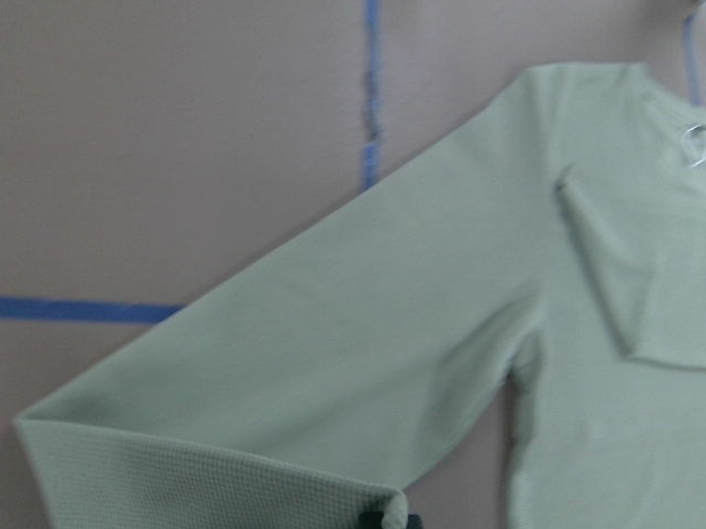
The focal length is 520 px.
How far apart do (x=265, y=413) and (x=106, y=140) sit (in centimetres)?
16.4

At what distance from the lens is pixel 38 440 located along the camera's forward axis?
19.1cm

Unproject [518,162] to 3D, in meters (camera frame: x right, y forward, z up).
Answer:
(0.129, 0.403, 0.079)

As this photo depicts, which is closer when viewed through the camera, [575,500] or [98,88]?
[98,88]

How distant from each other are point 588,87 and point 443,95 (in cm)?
17.2

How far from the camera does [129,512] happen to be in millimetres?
185

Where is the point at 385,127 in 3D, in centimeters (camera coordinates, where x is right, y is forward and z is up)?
(2.2, 35.0, 9.3)

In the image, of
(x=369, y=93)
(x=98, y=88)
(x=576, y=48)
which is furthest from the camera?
(x=576, y=48)

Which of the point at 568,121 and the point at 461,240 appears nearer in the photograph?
the point at 461,240

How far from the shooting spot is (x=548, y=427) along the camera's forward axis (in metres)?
0.36

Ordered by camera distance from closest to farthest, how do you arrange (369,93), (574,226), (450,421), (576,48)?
(450,421) → (369,93) → (574,226) → (576,48)

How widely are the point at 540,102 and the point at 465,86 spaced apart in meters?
0.08

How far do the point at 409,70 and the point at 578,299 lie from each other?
0.22m

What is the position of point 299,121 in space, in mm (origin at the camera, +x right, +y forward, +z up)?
(-33, 320, 88)

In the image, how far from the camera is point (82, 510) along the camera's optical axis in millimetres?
191

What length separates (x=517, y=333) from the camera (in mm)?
366

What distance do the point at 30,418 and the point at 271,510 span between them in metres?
0.13

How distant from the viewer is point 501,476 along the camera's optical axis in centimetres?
33.8

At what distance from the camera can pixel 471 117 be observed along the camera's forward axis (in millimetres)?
389

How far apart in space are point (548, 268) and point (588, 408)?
10.9 centimetres

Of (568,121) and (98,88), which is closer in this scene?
(98,88)

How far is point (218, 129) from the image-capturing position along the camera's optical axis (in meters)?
0.29

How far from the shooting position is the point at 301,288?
11.74 inches
